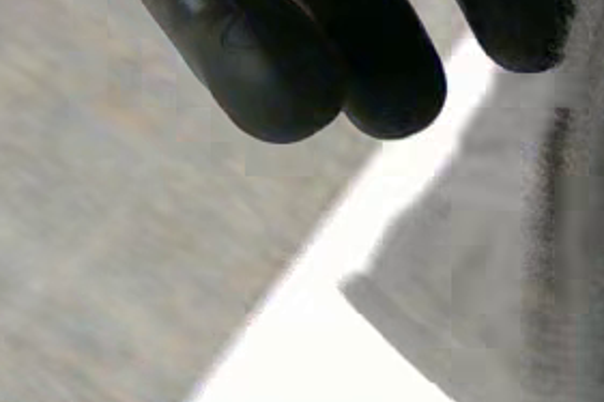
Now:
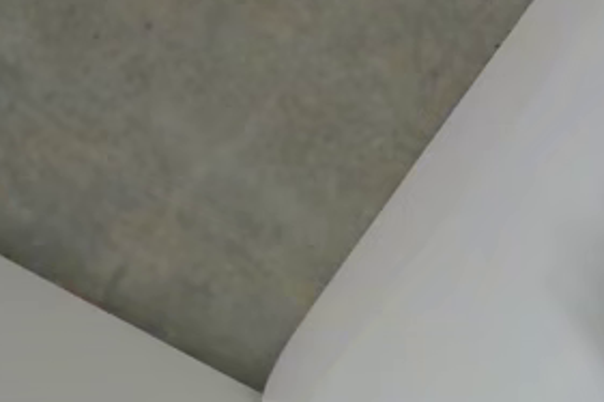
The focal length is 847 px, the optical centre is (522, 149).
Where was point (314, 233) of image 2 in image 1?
[167, 352]
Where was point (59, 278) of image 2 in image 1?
out of view
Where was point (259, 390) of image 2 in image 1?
out of view
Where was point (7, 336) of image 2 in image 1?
out of view
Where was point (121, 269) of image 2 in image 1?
out of view
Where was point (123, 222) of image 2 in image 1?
out of view
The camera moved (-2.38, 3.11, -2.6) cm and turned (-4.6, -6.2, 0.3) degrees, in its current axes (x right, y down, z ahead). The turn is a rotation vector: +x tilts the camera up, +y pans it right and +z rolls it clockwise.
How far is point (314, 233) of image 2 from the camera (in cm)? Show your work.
Match in image 1: (167, 352)
Lens distortion: small
With the camera's turn undone = (167, 352) rotated by (4.6, 6.2, -0.3) degrees = (276, 277)
Parallax in y = 277 - 233 = 44 px
Pixels from centre = 277 - 149 = 128 px
Depth = (focal length · move down - pixels from centre · move ahead) / parallax = (847 · 3.11 - 128 · (-2.6)) / 44 = (2634.17 - (-332.8)) / 44 = 2966.97 / 44 = 67.4 cm
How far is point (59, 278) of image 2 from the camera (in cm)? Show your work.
Match in image 1: out of view, so can't triangulate
Estimated depth ≈ 62.9 cm
